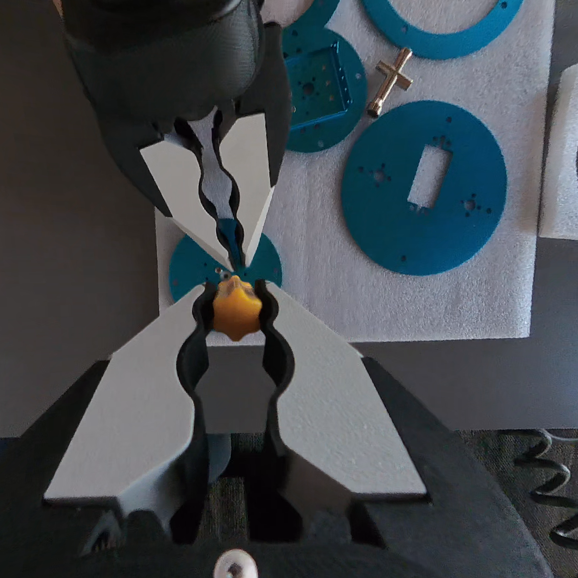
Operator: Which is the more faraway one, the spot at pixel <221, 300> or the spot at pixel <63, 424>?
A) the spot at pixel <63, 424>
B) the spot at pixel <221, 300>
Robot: B)
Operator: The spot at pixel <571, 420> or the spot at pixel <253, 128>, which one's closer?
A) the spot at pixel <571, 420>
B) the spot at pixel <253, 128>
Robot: B)
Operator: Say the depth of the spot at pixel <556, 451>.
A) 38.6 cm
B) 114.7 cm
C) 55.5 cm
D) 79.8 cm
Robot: B)
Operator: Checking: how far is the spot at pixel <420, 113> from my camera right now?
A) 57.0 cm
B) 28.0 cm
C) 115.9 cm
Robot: B)
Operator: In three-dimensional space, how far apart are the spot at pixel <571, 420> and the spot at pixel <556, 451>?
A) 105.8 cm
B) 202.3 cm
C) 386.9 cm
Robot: A)
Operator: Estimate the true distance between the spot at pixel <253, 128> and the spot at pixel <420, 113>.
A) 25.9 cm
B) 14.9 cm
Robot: B)
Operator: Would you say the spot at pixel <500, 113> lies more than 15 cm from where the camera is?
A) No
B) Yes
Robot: B)
